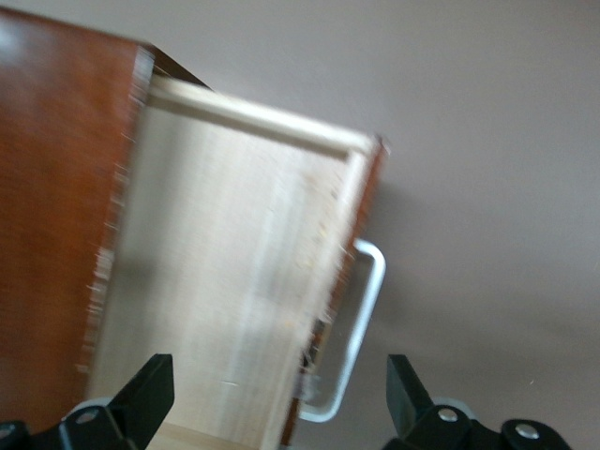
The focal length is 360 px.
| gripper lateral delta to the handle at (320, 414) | Right 1.0in |
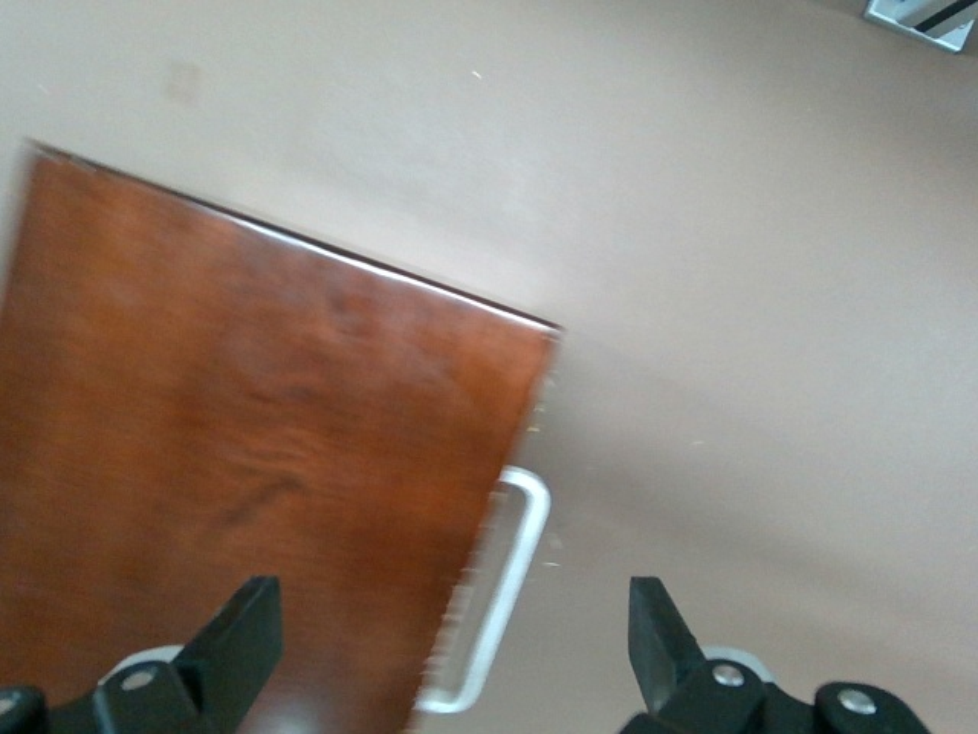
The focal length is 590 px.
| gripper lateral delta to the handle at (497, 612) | Right 0.5in |
